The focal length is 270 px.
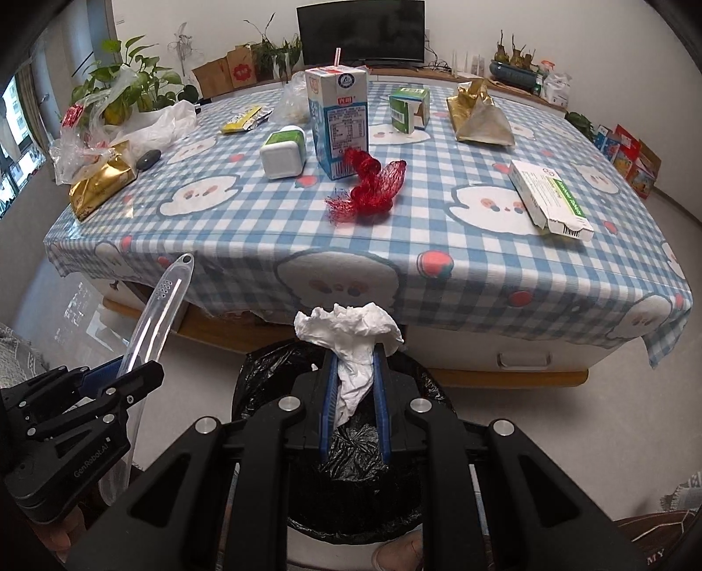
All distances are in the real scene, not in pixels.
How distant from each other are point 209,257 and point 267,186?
0.10 m

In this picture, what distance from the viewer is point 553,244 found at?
7.67 inches

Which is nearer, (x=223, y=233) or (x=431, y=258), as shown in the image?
(x=431, y=258)

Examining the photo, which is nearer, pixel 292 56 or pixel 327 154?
pixel 327 154

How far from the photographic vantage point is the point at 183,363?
622 millimetres

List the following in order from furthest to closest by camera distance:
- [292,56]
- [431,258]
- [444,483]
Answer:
1. [292,56]
2. [431,258]
3. [444,483]

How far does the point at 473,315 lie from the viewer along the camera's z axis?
0.22 m

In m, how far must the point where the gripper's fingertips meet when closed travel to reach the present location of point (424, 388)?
0.23

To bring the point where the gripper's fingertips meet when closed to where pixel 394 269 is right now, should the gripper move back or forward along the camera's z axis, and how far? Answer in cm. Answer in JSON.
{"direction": "forward", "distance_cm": 6.5}

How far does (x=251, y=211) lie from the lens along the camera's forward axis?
0.23m

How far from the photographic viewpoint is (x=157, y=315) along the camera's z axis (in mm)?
158

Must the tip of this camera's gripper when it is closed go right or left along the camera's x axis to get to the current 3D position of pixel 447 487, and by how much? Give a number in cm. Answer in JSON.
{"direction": "right", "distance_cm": 1.8}

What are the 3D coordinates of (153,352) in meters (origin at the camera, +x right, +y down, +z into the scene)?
(-0.142, 0.046, 0.145)

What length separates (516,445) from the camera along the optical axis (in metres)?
0.05

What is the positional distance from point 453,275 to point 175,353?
78.0cm

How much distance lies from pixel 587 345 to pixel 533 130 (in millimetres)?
393

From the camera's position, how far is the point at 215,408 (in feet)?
1.81

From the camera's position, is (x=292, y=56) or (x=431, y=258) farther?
(x=292, y=56)

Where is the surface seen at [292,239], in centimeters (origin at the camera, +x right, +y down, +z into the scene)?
(-5.2, -3.7, 20.8)

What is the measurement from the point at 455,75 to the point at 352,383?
1.65 m

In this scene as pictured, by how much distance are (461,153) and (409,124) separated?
0.08 metres

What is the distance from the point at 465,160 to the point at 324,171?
163 mm

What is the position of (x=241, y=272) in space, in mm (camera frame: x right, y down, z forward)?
(-106, -12, 230)

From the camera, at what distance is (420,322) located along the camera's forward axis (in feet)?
0.82

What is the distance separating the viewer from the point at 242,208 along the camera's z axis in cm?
24.0

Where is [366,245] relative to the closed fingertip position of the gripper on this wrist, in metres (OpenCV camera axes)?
(0.005, -0.067, 0.070)

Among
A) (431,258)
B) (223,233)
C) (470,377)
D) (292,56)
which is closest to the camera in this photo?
(431,258)
